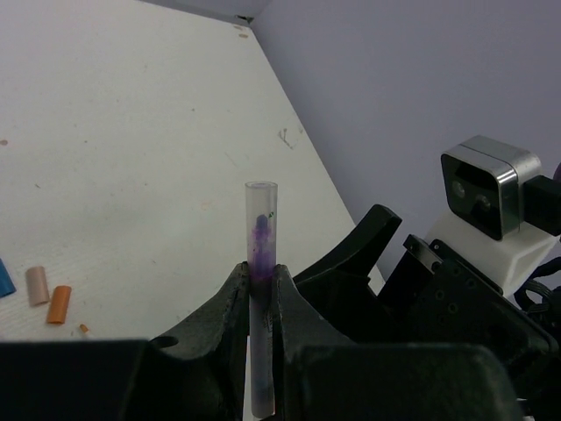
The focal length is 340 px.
Input: Which one is closer up, the surface at (x=474, y=107) or the surface at (x=27, y=34)?
Output: The surface at (x=27, y=34).
Input: What depth would a depth sensor at the camera report for the surface at (x=67, y=47)?
Output: Around 38.9 cm.
Input: If you measured straight from the surface at (x=67, y=47) to the surface at (x=208, y=104) with a ruler, what would you get?
Output: Around 19.4 cm.
Input: Is the surface at (x=58, y=329) or the surface at (x=208, y=104) the nearer one?
Output: The surface at (x=58, y=329).
Input: The surface at (x=258, y=348) is how far from the surface at (x=58, y=329)?
Output: Around 22.3 cm.
Input: How far does the surface at (x=41, y=260) lie from the point of view of this shot?
Output: Around 29.1 cm.
